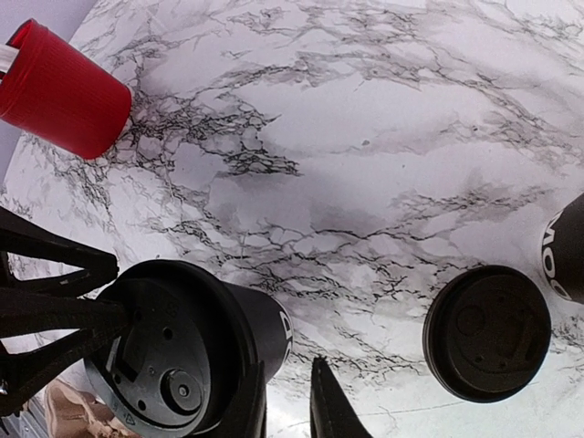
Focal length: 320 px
In a coordinate system for this image where y increases upward, would the glossy red cup @ x=57, y=95 get a lower y value than the black cup @ x=169, y=378?
=> no
Which way would a fan aimed from the black lid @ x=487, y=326 at the glossy red cup @ x=57, y=95 push the air, right or left as seen by the camera?
=> left
Which edge of the image, left or right, should be trimmed inward to remove the black lid while keeping the glossy red cup @ x=57, y=95?
=> right
If the lens is focused on the glossy red cup @ x=57, y=95, should I tell the photographer to turn the focus nearer or farther to sharpen the black lid?
=> nearer
If this photo were converted to a disparity image with closer points shown lighter, which would be darker, the black lid or the glossy red cup @ x=57, y=95?
=> the glossy red cup
After a left-right mirror of this image, would the black cup @ x=169, y=378 sit in the right or left half?
=> right
